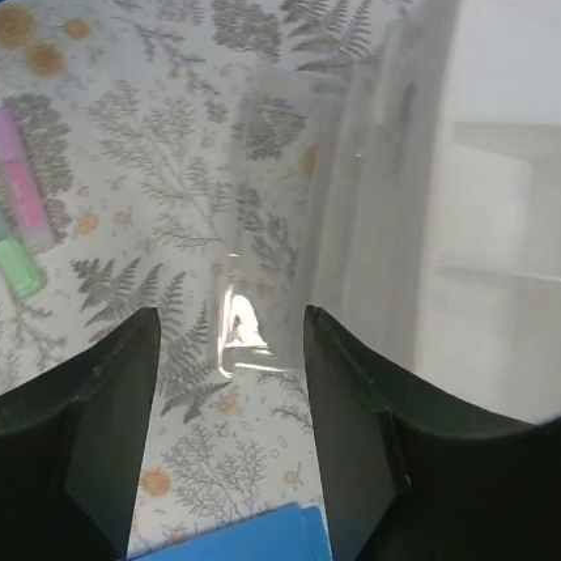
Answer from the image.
Sweeping left in the camera image, does the gripper travel toward or away from the frosted green highlighter near (16,263)?

toward

Would moving the gripper right in the camera's view bring it closer to the frosted green highlighter near (16,263)?

no

